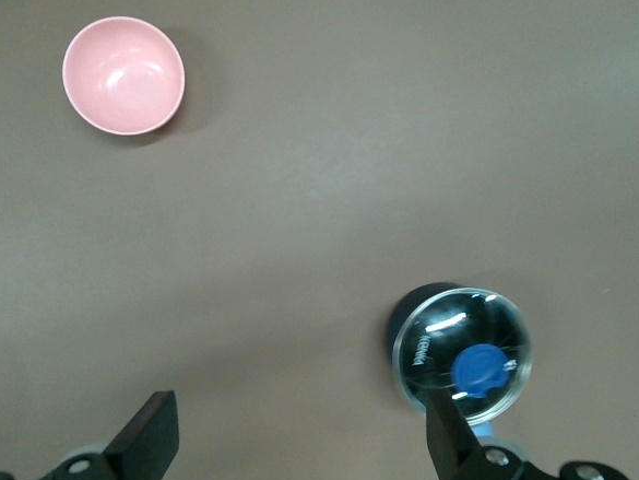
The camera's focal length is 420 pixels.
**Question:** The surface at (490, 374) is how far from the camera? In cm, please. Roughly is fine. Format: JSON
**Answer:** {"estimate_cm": 50}

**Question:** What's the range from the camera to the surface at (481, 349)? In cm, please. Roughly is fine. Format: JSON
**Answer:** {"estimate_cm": 49}

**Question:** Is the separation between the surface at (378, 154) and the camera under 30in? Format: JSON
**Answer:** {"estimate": true}

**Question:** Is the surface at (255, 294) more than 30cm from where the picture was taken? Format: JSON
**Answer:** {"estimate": true}

